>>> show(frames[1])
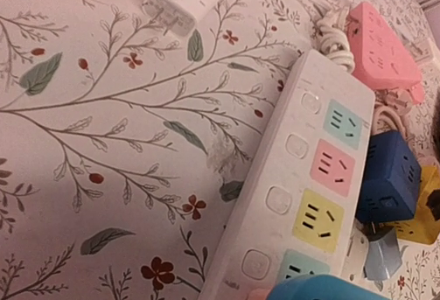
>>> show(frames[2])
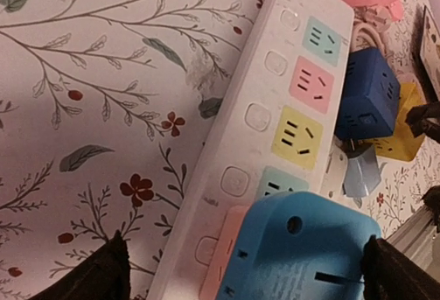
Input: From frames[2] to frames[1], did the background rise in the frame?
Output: No.
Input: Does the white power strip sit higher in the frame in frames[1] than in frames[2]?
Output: No.
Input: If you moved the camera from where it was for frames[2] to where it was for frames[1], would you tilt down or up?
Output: Up.
